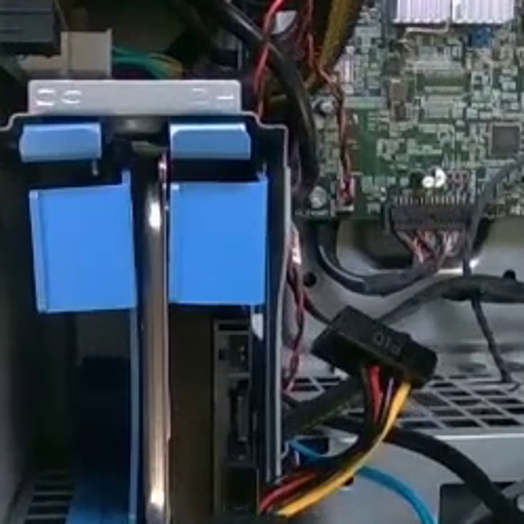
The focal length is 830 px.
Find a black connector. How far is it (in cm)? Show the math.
Position in the image: (356, 341)
Edge pixels: (325, 329), (429, 380)
Apparent span = sqrt((429 - 325)^2 + (380 - 329)^2) = 116 px
Actual span: about 2.5 cm
Depth = focal length * actual span / apparent span = 830 * 2.5 / 116 = 17.9 cm
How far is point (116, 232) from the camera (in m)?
0.178
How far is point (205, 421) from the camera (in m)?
0.191
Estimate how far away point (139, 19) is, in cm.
30.7
